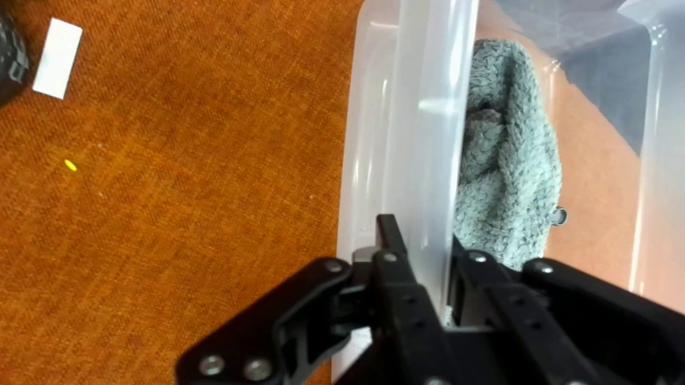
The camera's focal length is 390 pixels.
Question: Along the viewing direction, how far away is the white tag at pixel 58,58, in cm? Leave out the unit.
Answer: 19.8

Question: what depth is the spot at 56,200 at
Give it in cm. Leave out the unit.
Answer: 20.3

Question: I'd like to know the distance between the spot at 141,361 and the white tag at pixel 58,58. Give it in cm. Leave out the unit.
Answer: 16.9

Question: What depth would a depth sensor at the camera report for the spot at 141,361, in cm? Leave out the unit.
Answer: 22.6

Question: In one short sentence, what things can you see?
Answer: I can see a clear plastic bin, a fuzzy grey cloth, a small white rectangle, a tiny yellow speck, part of a black object and my black gripper on an orange-brown fabric surface.

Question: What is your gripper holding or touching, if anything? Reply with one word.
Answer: Bin

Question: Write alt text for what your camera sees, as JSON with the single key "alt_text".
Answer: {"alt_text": "A black robot gripper at the wall of a clear plastic bin with a fuzzy grey cloth inside, on an orange-brown fabric surface."}

